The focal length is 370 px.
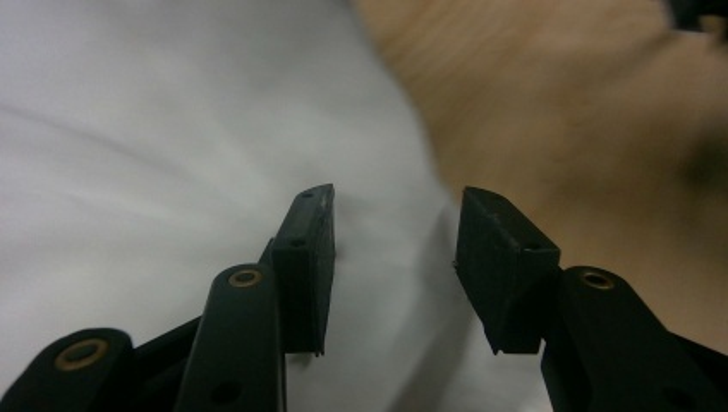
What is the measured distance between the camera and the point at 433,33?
0.233m

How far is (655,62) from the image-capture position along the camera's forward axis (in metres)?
0.213

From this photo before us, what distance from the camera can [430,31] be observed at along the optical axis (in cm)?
23.4

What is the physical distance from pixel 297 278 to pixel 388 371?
65 mm

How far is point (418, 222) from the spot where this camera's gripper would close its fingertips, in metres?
0.051

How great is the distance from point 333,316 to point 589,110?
0.168 m

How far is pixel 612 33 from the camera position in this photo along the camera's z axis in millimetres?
229

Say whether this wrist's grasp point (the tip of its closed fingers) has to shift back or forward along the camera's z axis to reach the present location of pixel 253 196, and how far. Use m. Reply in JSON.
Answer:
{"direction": "forward", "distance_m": 0.052}

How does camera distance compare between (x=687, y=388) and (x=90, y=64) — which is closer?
(x=687, y=388)

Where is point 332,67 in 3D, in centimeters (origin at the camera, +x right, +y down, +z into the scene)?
(-1.8, -7.8, 21.0)

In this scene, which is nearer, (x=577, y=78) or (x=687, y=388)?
(x=687, y=388)

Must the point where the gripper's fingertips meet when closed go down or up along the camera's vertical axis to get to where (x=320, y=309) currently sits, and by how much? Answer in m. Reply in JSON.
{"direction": "down", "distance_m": 0.028}

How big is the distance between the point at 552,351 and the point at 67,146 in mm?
212

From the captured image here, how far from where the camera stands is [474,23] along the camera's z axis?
240 mm

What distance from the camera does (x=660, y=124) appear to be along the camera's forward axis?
0.611 ft

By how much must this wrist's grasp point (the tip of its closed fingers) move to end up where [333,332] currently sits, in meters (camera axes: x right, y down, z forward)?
(-0.015, 0.048, 0.020)

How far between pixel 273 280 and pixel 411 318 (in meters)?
0.074

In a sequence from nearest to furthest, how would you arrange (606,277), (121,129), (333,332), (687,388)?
(687,388), (606,277), (333,332), (121,129)

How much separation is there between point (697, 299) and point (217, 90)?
0.762ft

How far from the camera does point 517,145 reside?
182 millimetres

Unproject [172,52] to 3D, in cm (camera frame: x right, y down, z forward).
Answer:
(-11.2, -9.0, 21.6)

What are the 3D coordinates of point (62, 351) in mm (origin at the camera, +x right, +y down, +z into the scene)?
(-46, 22, 56)

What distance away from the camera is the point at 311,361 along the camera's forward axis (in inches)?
4.72

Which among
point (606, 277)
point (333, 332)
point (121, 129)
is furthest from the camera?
point (121, 129)

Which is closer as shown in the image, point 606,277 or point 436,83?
point 606,277

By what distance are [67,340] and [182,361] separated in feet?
0.058

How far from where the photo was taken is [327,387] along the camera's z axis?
0.398 feet
